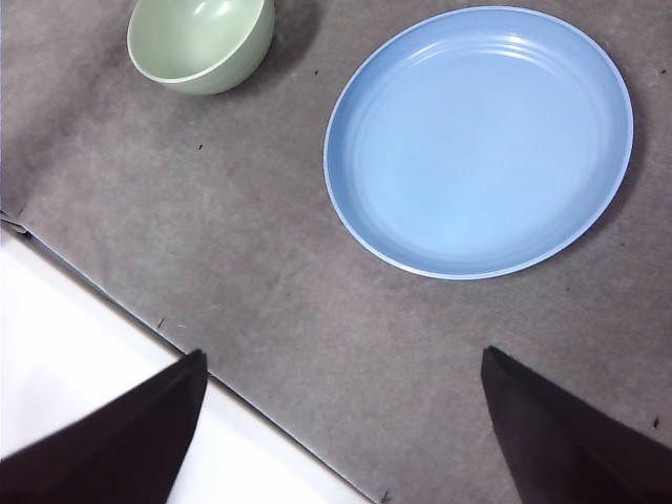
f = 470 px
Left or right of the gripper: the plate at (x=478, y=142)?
Right!
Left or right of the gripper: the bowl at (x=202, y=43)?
Left!
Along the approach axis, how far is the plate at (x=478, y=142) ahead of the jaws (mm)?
Looks like 235 mm.
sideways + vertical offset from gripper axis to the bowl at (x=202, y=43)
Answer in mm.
Move 137 mm left and 92 mm up.
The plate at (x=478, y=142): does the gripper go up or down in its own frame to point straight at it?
Move up.
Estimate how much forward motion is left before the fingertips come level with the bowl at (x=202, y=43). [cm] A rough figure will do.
The bowl at (x=202, y=43) is 39 cm ahead.
